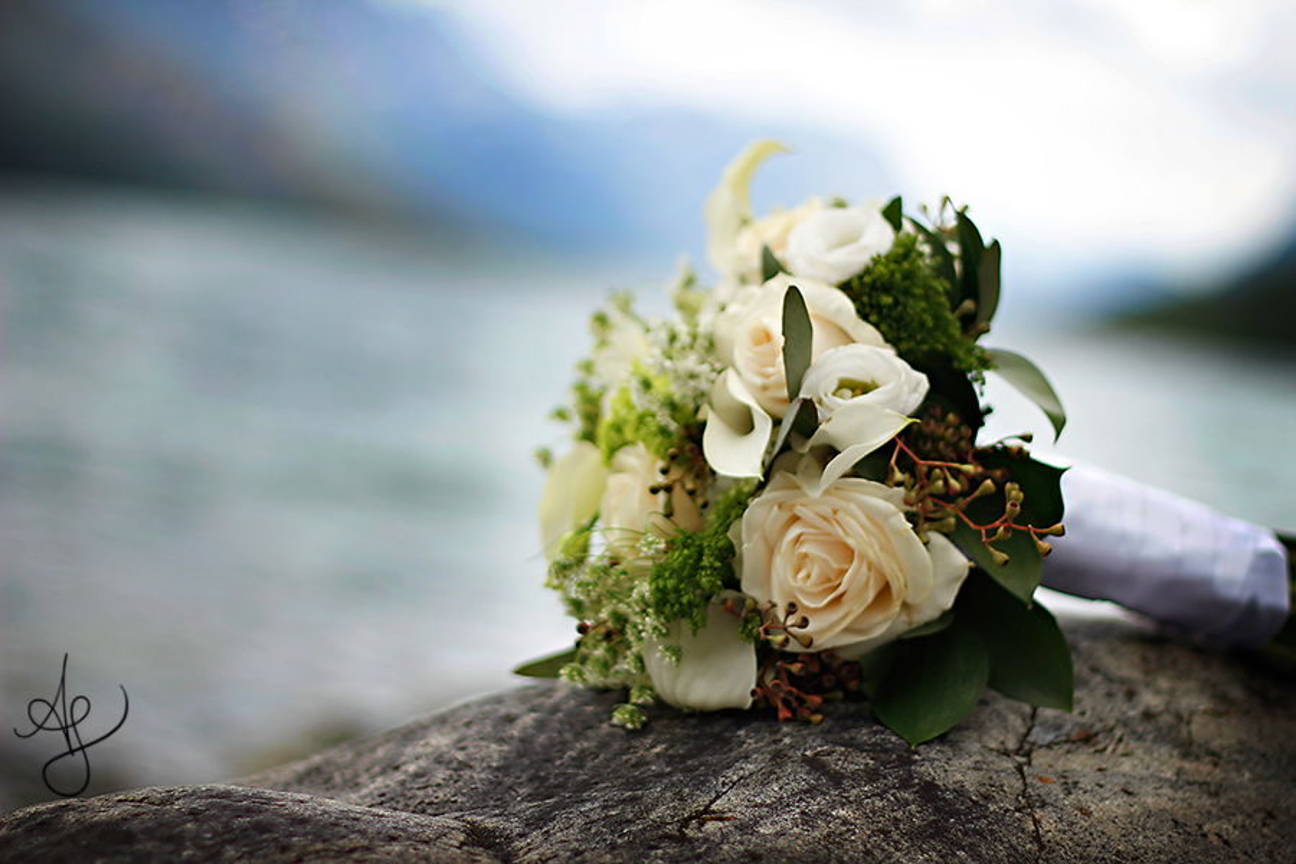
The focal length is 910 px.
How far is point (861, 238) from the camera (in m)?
0.358
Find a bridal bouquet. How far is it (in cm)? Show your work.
Pixel: (808, 480)
Edges: (786, 717), (830, 203)
Size in the image = √((830 - 786)² + (717 - 203)²) = 516 px
Physical size ≈ 19.0 cm
Depth = focal length · physical size / size in the image = 910 · 19.0 / 516 = 33.5 cm
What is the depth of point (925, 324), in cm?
34.2
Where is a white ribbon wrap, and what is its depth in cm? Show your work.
Pixel: (1168, 558)
Edges: (1064, 517), (1289, 604)
Size in the image = √((1289 - 1064)² + (604 - 517)²) = 241 px
Physical size ≈ 11.2 cm
Depth = focal length · physical size / size in the image = 910 · 11.2 / 241 = 42.3 cm
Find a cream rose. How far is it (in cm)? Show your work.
Pixel: (846, 562)
Edges: (742, 522), (952, 602)
Size in the image = √((952 - 742)² + (602 - 522)²) = 225 px
Physical size ≈ 7.7 cm
Depth = focal length · physical size / size in the image = 910 · 7.7 / 225 = 31.1 cm
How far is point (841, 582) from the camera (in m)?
0.307
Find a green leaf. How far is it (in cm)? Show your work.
Pixel: (1030, 514)
Edges: (1002, 585), (1026, 455)
Size in the image = √((1026 - 1002)² + (585 - 455)²) = 132 px
Physical size ≈ 4.7 cm
Depth = focal length · physical size / size in the image = 910 · 4.7 / 132 = 32.4 cm
